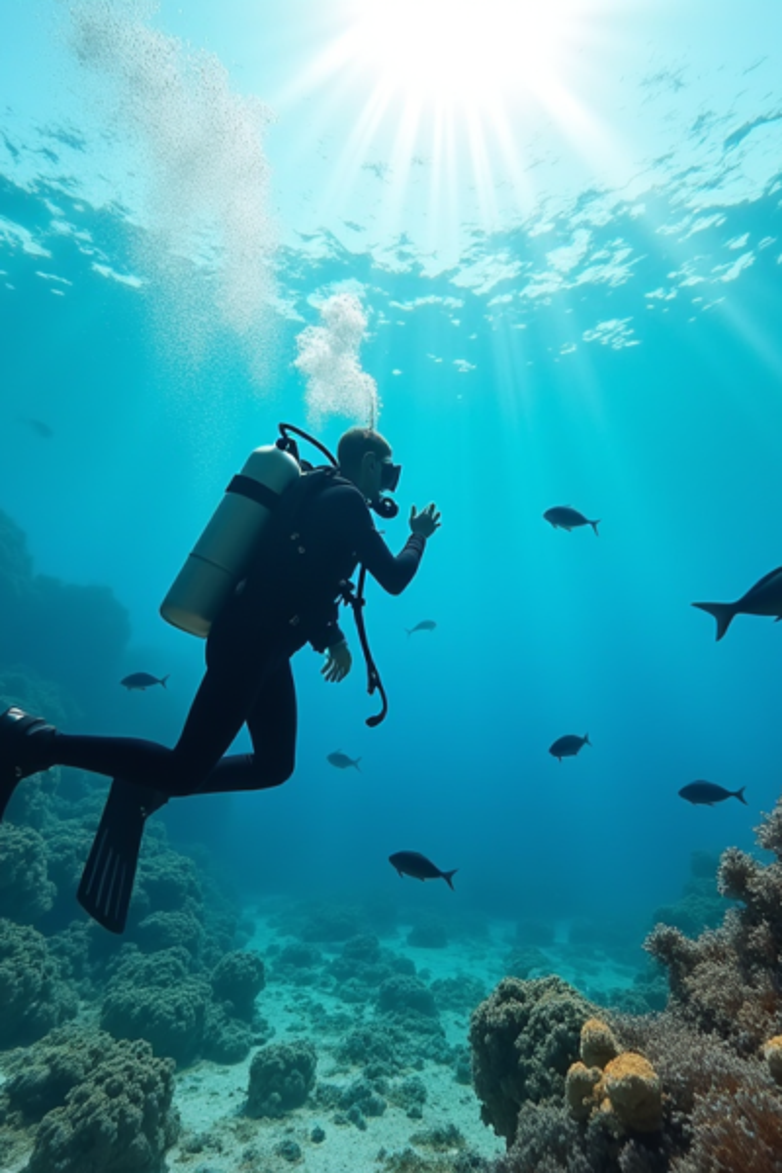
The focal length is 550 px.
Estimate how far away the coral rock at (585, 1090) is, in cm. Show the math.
Edge pixels: (583, 1063), (578, 1120)
Actual span ≈ 30.1 cm
Apparent span = √((583 - 578)² + (1120 - 1063)²) = 57 px
Depth = focal length · actual span / apparent span = 550 · 30.1 / 57 = 290.4 cm
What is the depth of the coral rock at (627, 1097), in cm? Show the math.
Edge pixels: (631, 1051), (631, 1131)
Actual span ≈ 35.8 cm
Apparent span = 1131 - 1051 = 80 px
Depth = focal length · actual span / apparent span = 550 · 35.8 / 80 = 246.1 cm
